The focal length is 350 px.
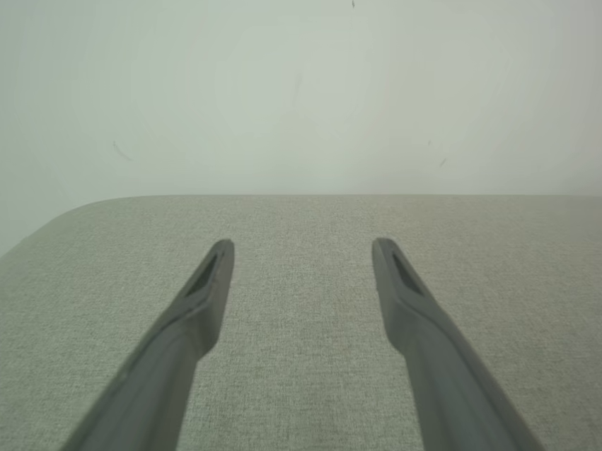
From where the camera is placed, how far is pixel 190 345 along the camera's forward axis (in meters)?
0.077

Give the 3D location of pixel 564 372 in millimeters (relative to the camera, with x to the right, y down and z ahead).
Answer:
(175, 98, 218)

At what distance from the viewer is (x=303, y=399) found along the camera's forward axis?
206mm

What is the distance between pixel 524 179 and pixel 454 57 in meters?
0.282

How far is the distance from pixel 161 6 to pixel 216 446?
1.964ft

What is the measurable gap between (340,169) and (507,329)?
0.450 metres

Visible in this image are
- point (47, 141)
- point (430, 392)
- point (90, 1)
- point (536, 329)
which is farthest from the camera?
point (47, 141)

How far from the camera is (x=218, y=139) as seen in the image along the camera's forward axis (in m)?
0.620

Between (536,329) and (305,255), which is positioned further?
(305,255)

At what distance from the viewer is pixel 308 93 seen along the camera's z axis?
0.593 m

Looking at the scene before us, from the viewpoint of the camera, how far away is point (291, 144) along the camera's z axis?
2.064 feet

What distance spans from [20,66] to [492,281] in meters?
0.751

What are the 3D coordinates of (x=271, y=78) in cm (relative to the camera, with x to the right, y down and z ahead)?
(-4.9, -24.5, 58.0)

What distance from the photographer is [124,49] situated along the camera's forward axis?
1.808 ft

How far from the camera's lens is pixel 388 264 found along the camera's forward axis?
97mm

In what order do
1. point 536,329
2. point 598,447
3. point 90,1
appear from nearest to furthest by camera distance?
point 598,447 < point 536,329 < point 90,1

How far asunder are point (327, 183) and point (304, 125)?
0.117m

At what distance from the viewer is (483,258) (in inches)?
12.87

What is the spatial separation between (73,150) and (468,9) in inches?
28.00

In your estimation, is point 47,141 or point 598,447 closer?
point 598,447

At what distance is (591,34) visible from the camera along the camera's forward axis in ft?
1.824

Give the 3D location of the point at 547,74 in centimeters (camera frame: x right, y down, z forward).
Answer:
(42.4, -26.1, 58.5)

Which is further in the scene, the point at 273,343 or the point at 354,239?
the point at 354,239
